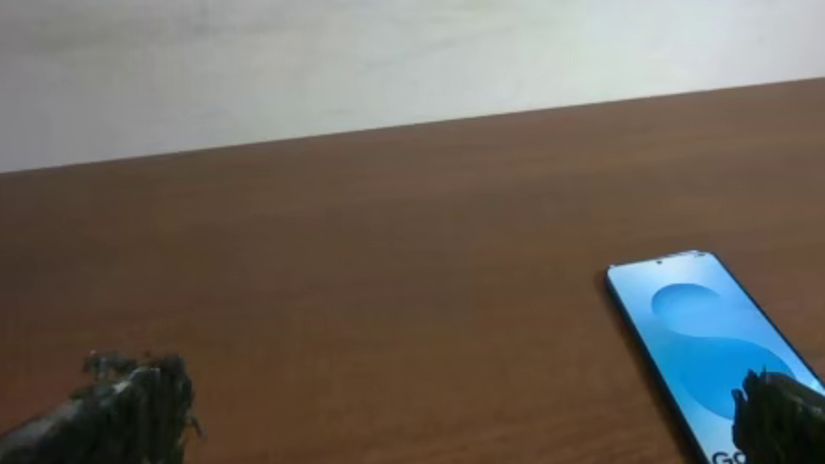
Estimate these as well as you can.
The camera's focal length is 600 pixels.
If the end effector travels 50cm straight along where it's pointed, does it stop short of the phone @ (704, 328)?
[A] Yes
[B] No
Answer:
[B] No
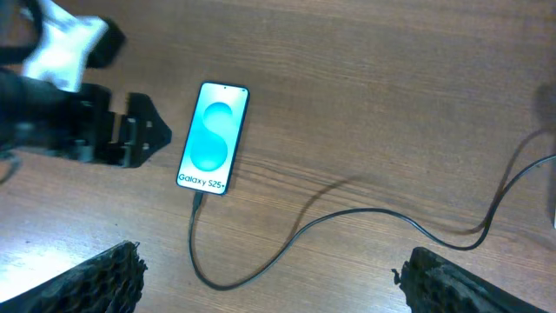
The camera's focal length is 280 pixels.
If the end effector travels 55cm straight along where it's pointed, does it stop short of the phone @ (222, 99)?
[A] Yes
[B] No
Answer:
[B] No
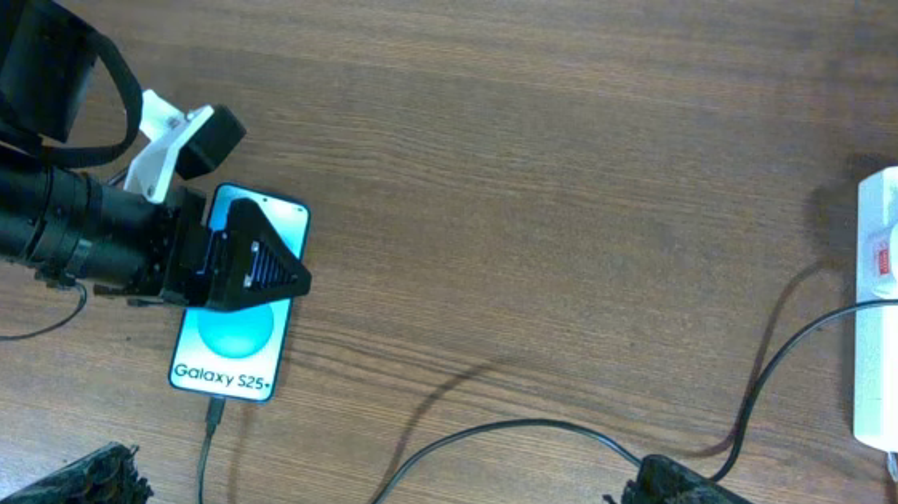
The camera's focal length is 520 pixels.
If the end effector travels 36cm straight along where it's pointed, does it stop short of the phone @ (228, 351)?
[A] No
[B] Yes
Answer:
[A] No
